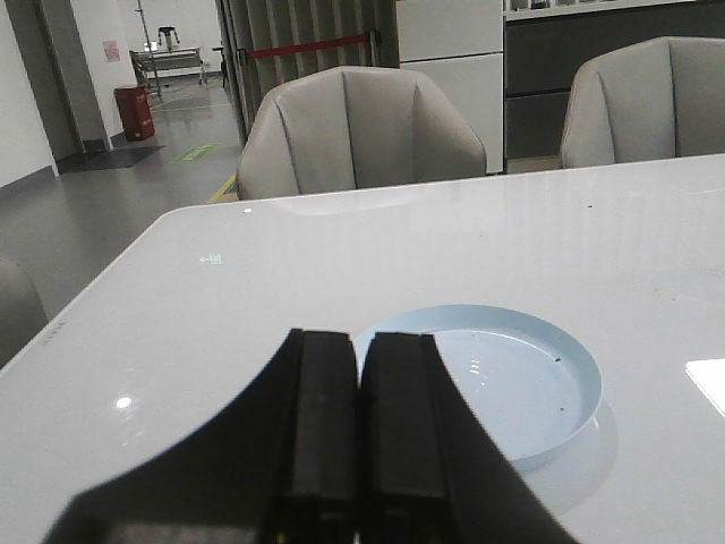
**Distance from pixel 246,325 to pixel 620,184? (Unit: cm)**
about 56.3 centimeters

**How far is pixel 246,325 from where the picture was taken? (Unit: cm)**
about 52.1 centimeters

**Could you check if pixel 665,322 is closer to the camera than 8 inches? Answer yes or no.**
no

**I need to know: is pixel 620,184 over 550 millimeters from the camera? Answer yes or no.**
yes

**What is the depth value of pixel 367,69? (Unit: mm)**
about 1145 millimeters

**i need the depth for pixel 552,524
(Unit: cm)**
about 6.7 centimeters

